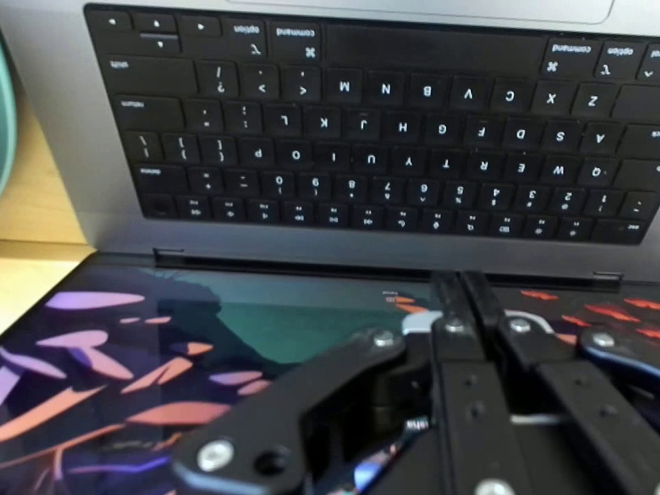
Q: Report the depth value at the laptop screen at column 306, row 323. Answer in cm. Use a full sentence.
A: Looking through the camera, the laptop screen at column 306, row 323 is about 25.1 cm away.
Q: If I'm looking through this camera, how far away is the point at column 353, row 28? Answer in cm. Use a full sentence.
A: In camera coordinates, the point at column 353, row 28 has a depth of 21.4 cm.
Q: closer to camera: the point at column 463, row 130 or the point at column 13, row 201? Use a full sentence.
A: Comparing how far the point at column 463, row 130 and the point at column 13, row 201 are from the camera, the nearer is the point at column 463, row 130.
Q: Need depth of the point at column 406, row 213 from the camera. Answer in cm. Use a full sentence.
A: The point at column 406, row 213 sits 27.1 cm from the camera.
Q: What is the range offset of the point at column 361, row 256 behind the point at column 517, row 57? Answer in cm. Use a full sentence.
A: Relative to the camera, the point at column 361, row 256 is deeper than the point at column 517, row 57 by 7.9 cm.
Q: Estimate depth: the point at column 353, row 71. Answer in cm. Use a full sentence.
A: Looking through the camera, the point at column 353, row 71 is about 22.5 cm away.
